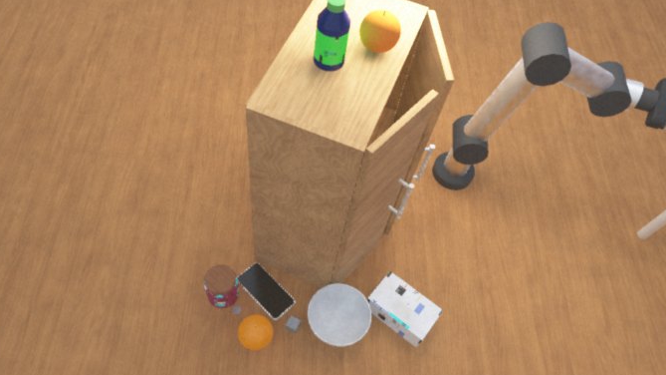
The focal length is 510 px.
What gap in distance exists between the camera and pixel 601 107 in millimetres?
1296

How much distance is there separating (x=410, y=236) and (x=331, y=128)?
2.189 ft

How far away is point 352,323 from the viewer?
1.264 meters

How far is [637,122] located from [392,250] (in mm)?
1020

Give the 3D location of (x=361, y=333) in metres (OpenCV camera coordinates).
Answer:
(0.070, 0.351, 1.219)

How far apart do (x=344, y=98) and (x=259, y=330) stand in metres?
0.588

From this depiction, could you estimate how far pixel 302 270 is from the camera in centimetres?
127.4

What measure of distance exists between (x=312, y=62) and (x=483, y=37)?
1207 millimetres

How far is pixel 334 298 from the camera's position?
4.203ft

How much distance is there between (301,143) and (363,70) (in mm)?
180

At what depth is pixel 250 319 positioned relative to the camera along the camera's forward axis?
1.178 metres

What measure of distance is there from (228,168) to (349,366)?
654 mm

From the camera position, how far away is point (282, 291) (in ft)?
4.227

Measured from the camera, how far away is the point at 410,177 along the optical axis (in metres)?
1.185

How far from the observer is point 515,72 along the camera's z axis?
1.202 m

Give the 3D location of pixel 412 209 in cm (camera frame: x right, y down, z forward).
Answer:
(22.9, 6.5, 147.5)

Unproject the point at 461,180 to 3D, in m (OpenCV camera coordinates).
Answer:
(0.375, -0.021, 1.508)

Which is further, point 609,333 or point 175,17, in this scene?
point 175,17

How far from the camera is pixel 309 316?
1.201 metres
